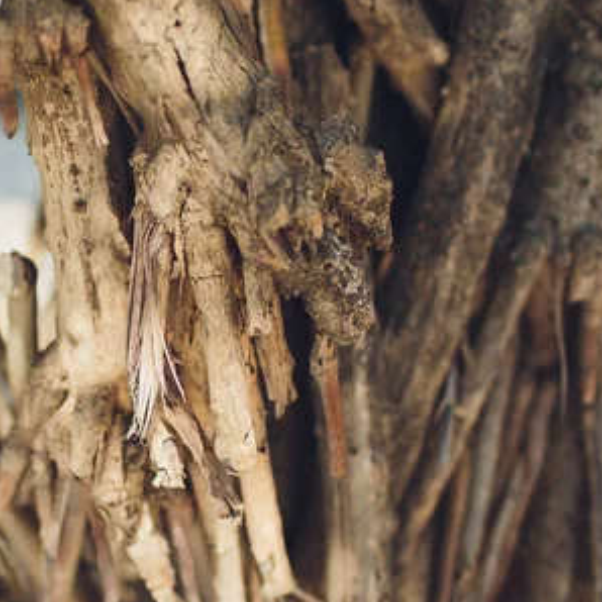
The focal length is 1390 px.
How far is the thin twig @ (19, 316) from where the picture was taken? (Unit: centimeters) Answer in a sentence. Looking through the camera, the thin twig @ (19, 316) is about 87 cm away.
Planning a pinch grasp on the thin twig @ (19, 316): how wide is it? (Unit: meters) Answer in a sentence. The width of the thin twig @ (19, 316) is 0.02 m.
